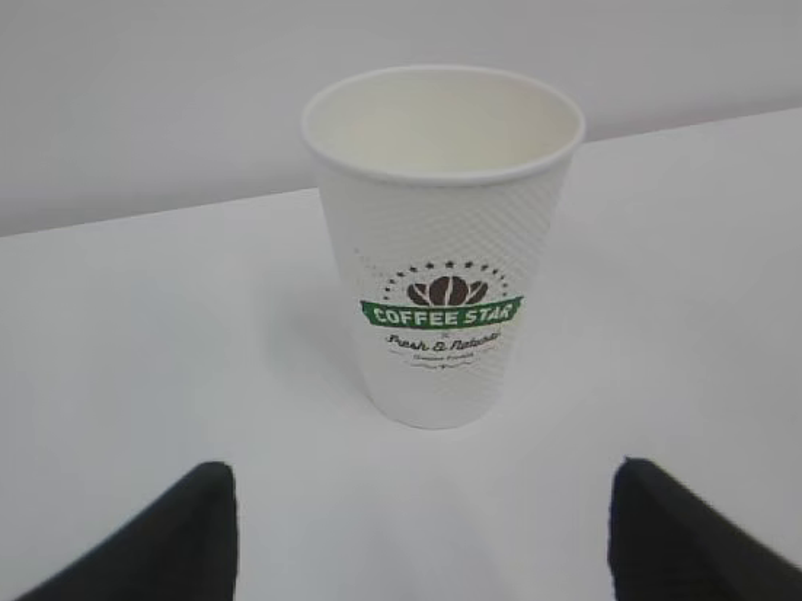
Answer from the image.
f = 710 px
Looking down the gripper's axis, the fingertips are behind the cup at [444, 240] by 117mm.
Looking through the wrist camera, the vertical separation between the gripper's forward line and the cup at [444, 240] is 18mm up.
